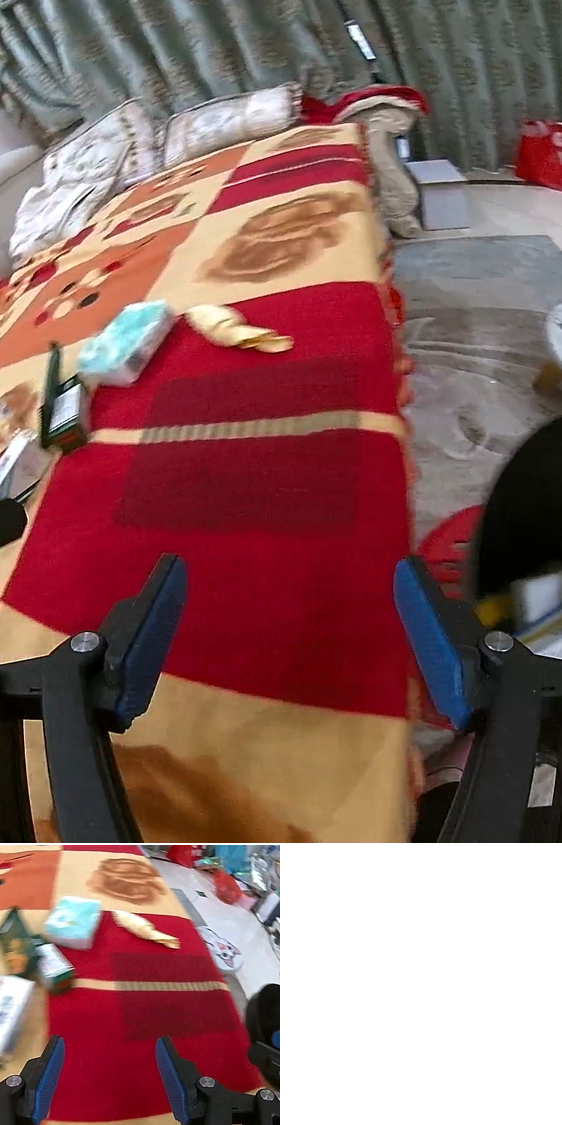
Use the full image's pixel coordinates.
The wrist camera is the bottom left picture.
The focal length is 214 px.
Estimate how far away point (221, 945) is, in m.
0.834
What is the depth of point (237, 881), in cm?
146.4
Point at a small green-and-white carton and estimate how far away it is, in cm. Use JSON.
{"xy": [55, 965], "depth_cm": 20.3}
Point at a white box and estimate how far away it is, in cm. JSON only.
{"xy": [3, 1015], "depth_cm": 15.8}
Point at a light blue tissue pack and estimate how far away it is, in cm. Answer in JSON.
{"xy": [75, 921], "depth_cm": 23.0}
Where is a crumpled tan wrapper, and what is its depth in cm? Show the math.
Pixel: (145, 928)
Edge pixels: (113, 910), (176, 949)
Span in the image = √((176 − 113)² + (949 − 910)²) = 74 px
True span ≈ 9.9 cm
Distance = focal length × true span / span in the image = 214 × 9.9 / 74 = 28.6 cm
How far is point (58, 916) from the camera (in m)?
0.232
